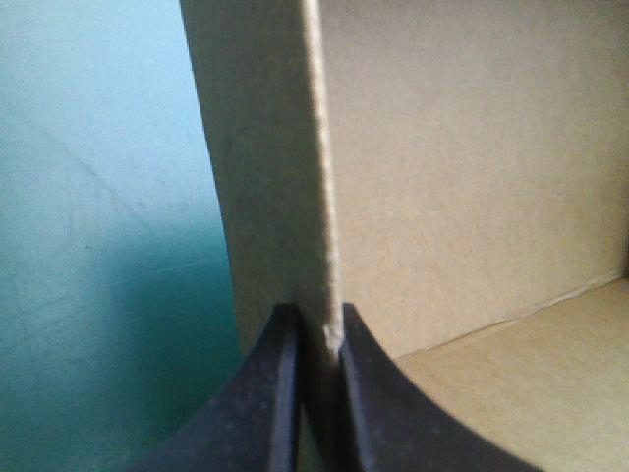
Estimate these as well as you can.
* **the surface at (276, 385) distance from lens:** 3.2 inches
* **the surface at (363, 205) z distance from camera:** 7.5 inches
* **which nearer the surface at (31, 383) vs the surface at (193, 135):** the surface at (31, 383)
* **distance camera to the surface at (323, 298):** 3.8 inches
